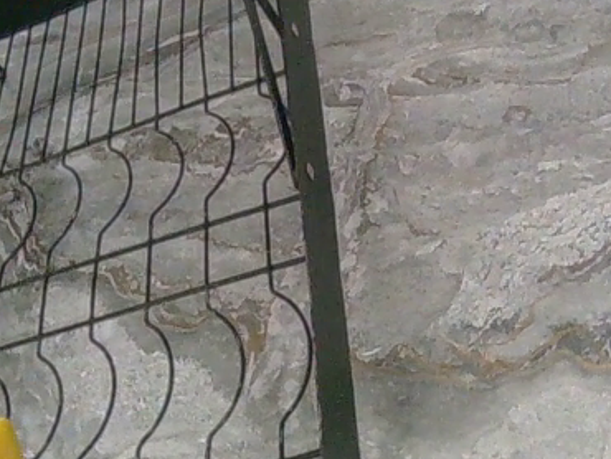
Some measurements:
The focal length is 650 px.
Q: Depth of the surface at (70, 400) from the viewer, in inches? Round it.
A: 14 in.
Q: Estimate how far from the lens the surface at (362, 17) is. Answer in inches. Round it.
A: 16 in.
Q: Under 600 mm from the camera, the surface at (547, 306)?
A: Yes.
